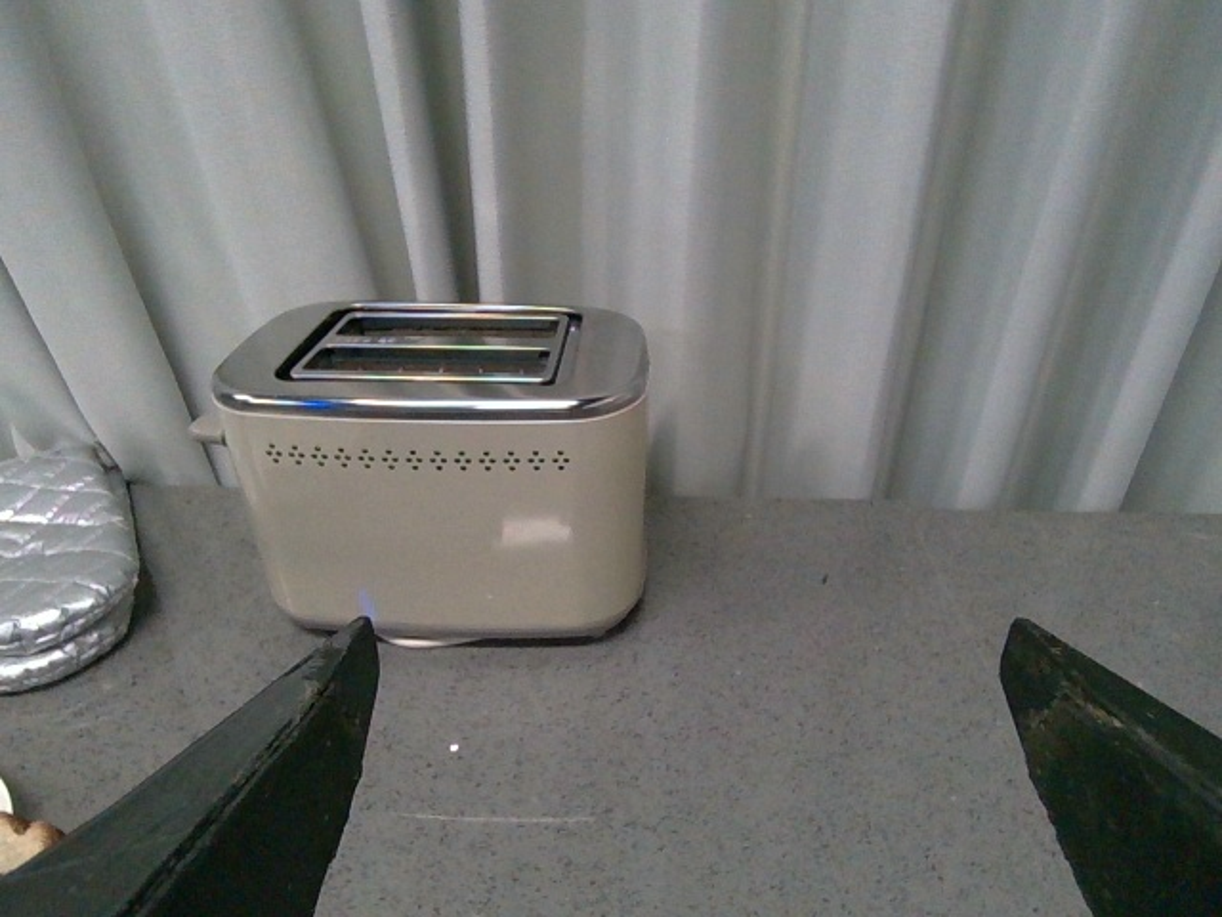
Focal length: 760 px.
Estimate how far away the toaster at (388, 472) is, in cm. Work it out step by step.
True span: about 23.6 cm
Edges: (234, 469), (643, 477)
Span in the image = sqrt((643 - 234)^2 + (477 - 469)^2) = 409 px
Depth = focal length * true span / span in the image = 760 * 23.6 / 409 = 43.9 cm
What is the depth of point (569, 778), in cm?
41.1
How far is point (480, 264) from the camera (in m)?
0.580
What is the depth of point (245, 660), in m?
0.490
